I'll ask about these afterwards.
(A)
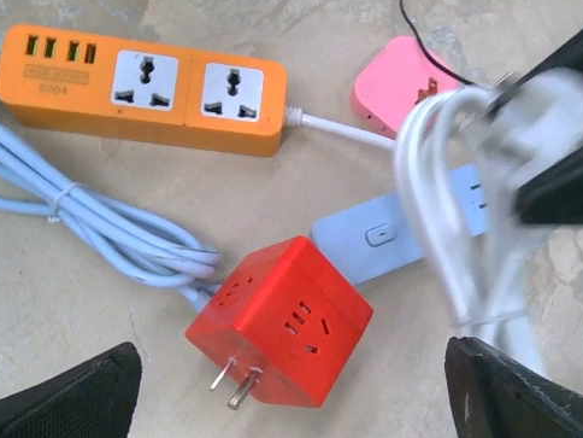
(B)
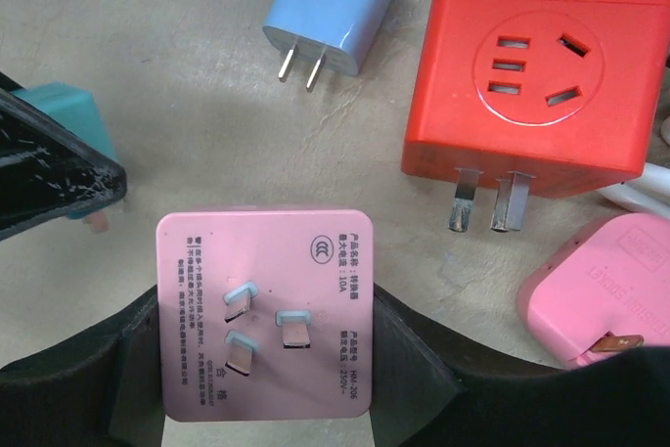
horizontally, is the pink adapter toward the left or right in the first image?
right

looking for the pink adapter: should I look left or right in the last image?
right

